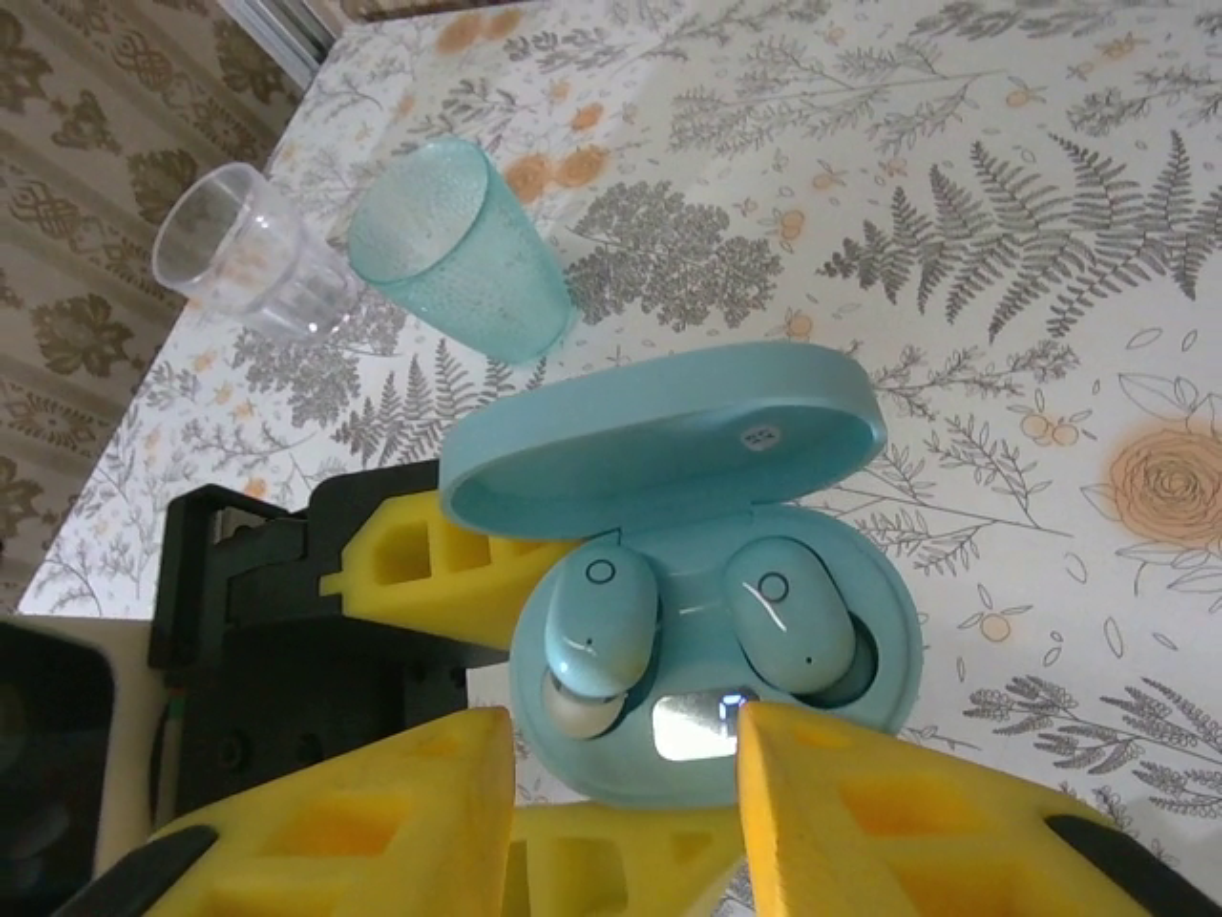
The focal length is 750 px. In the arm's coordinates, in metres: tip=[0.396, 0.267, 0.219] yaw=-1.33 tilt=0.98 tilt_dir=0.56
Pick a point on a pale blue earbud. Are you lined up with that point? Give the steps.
Pale blue earbud: pixel (600, 625)
Going straight down, the gripper lands at: (655, 749)
Gap right in the picture: about -0.004 m
Gap up in the picture: about 0.016 m
Picture right, in the arm's axes = (cos(yaw), sin(yaw)) = (cos(-1.33), sin(-1.33)) = (0.238, -0.971)
Picture up, in the arm's axes = (-sin(yaw), cos(yaw)) = (0.971, 0.238)
Move = gap right * picture right + gap up * picture up = -0.004 * (0.238, -0.971) + 0.016 * (0.971, 0.238) = (0.015, 0.008) m
Goal = tip + move = (0.396, 0.267) + (0.015, 0.008) = (0.411, 0.275) m
Length of the move = sqrt(0.015^2 + 0.008^2) = 0.017 m
Lined up (within 0.02 m)? 0.017 < 0.02, so yes
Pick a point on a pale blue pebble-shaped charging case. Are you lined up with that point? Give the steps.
Pale blue pebble-shaped charging case: pixel (669, 459)
Going straight down, the gripper lands at: (655, 749)
Gap right in the picture: about 0.010 m
Gap up in the picture: about 0.036 m
Picture right, in the arm's axes = (cos(yaw), sin(yaw)) = (cos(-1.33), sin(-1.33)) = (0.238, -0.971)
Picture up, in the arm's axes = (-sin(yaw), cos(yaw)) = (0.971, 0.238)
Move = gap right * picture right + gap up * picture up = 0.010 * (0.238, -0.971) + 0.036 * (0.971, 0.238) = (0.037, -0.001) m
Goal = tip + move = (0.396, 0.267) + (0.037, -0.001) = (0.433, 0.266) m
Length of the move = sqrt(0.037^2 + (-0.001)^2) = 0.037 m
Lined up (within 0.02 m)? 0.037 >= 0.02, so no
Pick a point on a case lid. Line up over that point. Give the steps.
Case lid: pixel (715, 430)
Going straight down, the gripper lands at: (655, 749)
Gap right in the picture: about 0.018 m
Gap up in the picture: about 0.035 m
Picture right, in the arm's axes = (cos(yaw), sin(yaw)) = (cos(-1.33), sin(-1.33)) = (0.238, -0.971)
Picture up, in the arm's axes = (-sin(yaw), cos(yaw)) = (0.971, 0.238)
Move = gap right * picture right + gap up * picture up = 0.018 * (0.238, -0.971) + 0.035 * (0.971, 0.238) = (0.038, -0.009) m
Goal = tip + move = (0.396, 0.267) + (0.038, -0.009) = (0.434, 0.258) m
Length of the move = sqrt(0.038^2 + (-0.009)^2) = 0.039 m
Lined up before moving (within 0.02 m)? 0.039 >= 0.02, so no
